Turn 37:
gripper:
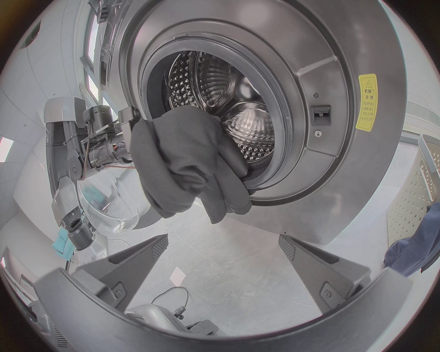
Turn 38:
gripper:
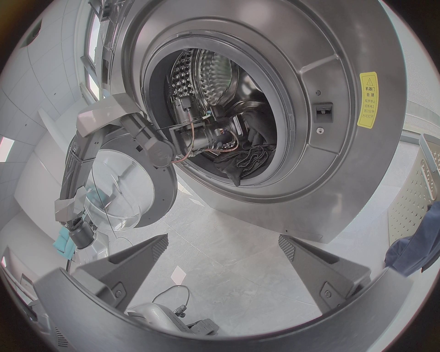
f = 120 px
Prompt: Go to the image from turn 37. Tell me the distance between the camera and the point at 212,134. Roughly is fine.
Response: roughly 17 cm

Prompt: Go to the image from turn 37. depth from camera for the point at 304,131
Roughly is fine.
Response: roughly 11 cm

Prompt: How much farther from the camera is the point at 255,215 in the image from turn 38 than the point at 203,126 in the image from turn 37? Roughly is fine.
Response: 23 cm

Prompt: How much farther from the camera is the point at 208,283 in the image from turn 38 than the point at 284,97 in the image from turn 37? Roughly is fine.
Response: 30 cm

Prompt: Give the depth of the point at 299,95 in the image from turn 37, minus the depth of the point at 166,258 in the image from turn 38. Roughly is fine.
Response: -49 cm

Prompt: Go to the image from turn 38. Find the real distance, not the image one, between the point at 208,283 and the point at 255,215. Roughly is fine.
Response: roughly 37 cm

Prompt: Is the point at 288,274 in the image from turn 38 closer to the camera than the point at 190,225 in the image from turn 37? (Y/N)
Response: Y

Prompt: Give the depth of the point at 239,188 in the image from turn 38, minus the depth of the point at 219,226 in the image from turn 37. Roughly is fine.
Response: -26 cm

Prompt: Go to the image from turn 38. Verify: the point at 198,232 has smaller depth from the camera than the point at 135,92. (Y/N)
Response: N

